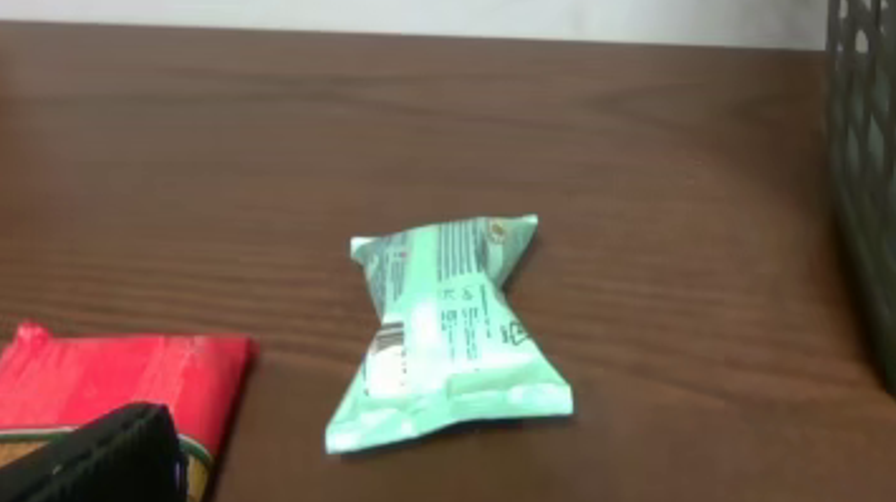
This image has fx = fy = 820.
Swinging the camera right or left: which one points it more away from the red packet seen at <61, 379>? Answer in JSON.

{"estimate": "right"}

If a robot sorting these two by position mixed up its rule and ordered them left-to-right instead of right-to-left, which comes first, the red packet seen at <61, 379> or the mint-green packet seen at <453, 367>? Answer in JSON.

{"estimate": "the red packet"}

